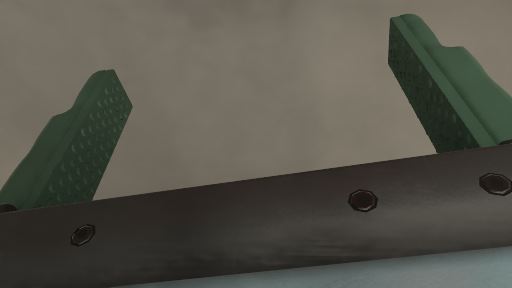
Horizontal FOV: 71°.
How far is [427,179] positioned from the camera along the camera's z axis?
61 millimetres

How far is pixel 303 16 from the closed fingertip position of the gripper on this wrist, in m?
0.095

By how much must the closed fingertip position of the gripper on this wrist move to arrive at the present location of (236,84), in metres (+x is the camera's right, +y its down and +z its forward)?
(-0.011, -0.010, 0.109)

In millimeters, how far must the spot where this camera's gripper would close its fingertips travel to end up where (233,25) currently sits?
91

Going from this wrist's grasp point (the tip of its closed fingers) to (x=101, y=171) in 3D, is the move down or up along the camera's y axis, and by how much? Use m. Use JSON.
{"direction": "down", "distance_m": 0.042}

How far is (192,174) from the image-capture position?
1.048 ft

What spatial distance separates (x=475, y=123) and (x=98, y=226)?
86mm

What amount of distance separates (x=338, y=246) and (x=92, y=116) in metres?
0.105

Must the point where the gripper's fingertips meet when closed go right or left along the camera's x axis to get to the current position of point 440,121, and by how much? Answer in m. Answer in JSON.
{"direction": "right", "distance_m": 0.054}

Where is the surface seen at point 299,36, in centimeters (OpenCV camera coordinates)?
(2.8, -6.9, 23.4)

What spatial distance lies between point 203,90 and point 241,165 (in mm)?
80

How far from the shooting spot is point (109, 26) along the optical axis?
0.753 feet

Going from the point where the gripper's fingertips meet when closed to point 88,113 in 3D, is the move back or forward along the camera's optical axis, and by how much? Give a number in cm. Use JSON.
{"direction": "back", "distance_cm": 2.2}

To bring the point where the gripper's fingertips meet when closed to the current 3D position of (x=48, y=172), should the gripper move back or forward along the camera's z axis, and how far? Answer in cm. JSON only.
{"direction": "back", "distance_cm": 4.4}

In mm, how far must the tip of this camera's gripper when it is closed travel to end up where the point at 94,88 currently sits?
61

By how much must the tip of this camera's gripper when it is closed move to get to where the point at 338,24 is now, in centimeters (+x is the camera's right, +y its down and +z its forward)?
(5.5, -4.3, 8.0)

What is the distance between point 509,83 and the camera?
25.8cm

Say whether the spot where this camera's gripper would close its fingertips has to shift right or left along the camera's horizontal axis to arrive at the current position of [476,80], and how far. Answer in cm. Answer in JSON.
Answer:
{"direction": "right", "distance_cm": 6.2}

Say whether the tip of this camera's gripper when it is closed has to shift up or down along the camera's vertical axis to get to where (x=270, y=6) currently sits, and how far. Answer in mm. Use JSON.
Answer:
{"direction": "up", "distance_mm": 52}

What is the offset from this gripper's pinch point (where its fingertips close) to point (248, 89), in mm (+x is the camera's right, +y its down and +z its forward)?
(-3, -7, 112)
